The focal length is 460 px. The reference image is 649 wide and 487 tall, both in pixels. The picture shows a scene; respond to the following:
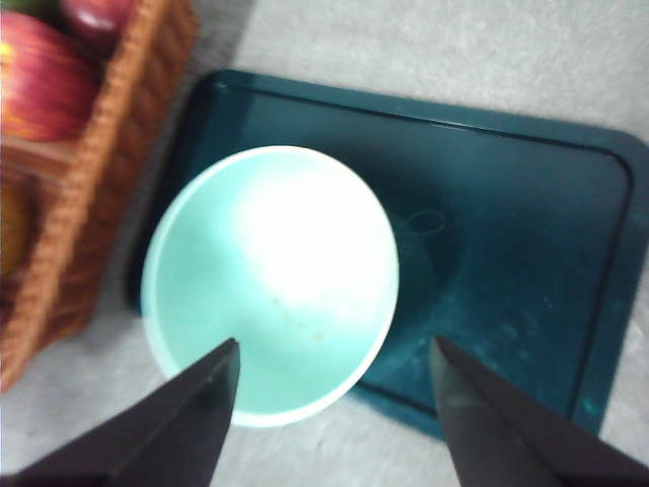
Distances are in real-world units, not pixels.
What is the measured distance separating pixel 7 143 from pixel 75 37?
0.384 ft

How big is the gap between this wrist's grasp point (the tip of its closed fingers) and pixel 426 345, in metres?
0.116

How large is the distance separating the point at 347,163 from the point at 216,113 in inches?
3.78

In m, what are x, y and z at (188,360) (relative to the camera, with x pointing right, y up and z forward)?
(-0.068, -0.056, 0.216)

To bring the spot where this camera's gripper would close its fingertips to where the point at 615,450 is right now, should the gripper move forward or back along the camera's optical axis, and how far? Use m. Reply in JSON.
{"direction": "back", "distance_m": 0.052}

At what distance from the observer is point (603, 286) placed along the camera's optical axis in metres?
0.207

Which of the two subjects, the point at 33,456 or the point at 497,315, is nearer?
the point at 497,315

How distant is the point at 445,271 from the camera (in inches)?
9.10

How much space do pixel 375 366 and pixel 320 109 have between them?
149 mm

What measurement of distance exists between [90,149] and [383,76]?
0.539 feet

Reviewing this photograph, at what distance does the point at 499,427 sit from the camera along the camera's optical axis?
0.265 ft

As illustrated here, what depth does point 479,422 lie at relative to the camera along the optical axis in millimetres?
89

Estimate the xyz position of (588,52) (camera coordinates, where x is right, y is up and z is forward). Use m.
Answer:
(0.129, 0.096, 0.231)

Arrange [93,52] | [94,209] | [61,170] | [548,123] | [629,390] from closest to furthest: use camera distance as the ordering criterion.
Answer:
[629,390] → [548,123] → [94,209] → [93,52] → [61,170]

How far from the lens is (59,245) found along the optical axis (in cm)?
23.7

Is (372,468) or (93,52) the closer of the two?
(372,468)

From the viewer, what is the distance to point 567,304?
0.211 meters

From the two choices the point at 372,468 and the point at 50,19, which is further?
the point at 50,19

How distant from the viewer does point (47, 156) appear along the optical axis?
0.324 m

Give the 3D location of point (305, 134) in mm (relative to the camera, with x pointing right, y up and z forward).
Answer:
(-16, 64, 270)

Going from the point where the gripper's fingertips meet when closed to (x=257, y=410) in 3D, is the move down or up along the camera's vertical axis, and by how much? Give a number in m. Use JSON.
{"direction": "down", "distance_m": 0.042}

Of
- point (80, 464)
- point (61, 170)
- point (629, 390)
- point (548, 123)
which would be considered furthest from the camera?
point (61, 170)

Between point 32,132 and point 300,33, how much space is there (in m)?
0.172

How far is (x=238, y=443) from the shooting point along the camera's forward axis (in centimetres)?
25.5

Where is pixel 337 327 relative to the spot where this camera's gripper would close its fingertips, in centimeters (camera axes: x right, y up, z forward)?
(0.1, -1.5, 11.6)

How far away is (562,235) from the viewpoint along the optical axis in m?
0.217

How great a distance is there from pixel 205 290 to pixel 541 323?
16.6cm
